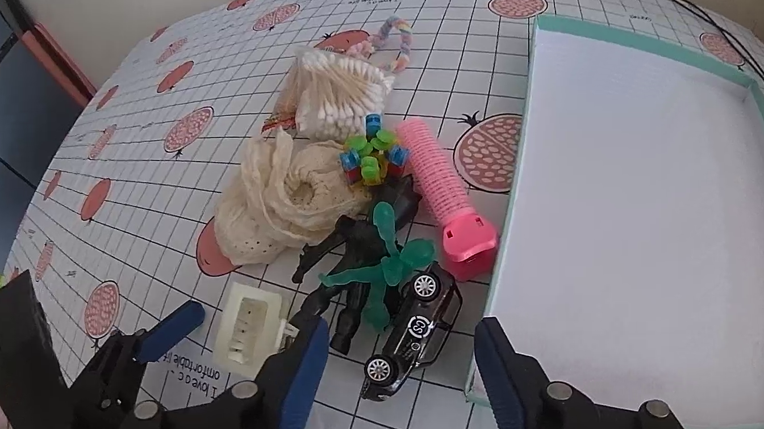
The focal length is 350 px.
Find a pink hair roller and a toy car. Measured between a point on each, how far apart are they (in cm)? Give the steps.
Pink hair roller: pixel (469, 237), depth: about 17.0 cm
Toy car: pixel (431, 298), depth: about 15.8 cm
Offset across the image: about 3.4 cm
Depth offset = 17.0 - 15.8 = 1.2 cm
Distance = sqrt(offset across the image^2 + depth offset^2) = sqrt(3.4^2 + 1.2^2) = 3.6 cm
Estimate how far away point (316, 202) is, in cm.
21.5
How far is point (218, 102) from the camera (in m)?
0.34
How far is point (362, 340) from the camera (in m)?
0.19
